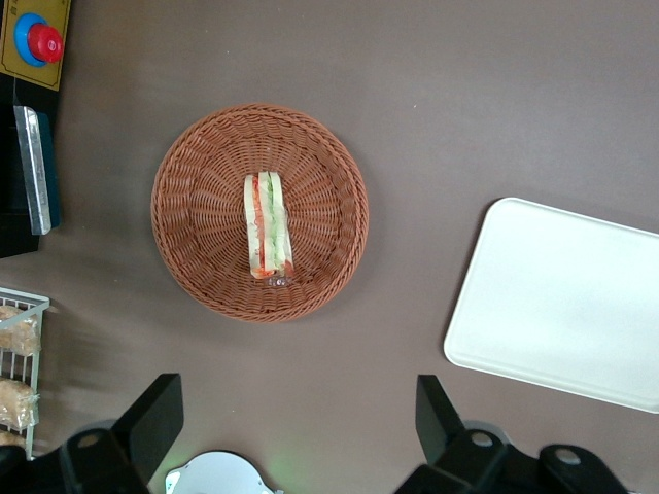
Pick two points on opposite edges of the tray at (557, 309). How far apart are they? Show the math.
True span ~ 26.7 cm
Opposite edges: (549, 387), (590, 217)
Apparent span = sqrt((590 - 549)**2 + (387 - 217)**2) = 175 px
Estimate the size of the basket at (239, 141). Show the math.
True span ~ 28.9 cm
Opposite edges: (259, 104), (259, 321)
Apparent span = 321 - 104 = 217 px
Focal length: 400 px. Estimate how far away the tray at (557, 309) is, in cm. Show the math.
Distance = focal length * true span / apparent span = 400 * 26.7 / 175 = 61.0 cm
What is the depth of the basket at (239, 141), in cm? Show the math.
Distance = focal length * true span / apparent span = 400 * 28.9 / 217 = 53.3 cm
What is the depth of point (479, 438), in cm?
10.3
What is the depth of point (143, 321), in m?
0.621
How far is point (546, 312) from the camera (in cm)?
59.5
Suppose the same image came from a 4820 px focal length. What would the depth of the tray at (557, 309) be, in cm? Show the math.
Distance = focal length * true span / apparent span = 4820 * 26.7 / 175 = 735.4 cm
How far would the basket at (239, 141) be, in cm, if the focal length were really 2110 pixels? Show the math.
Distance = focal length * true span / apparent span = 2110 * 28.9 / 217 = 281.0 cm
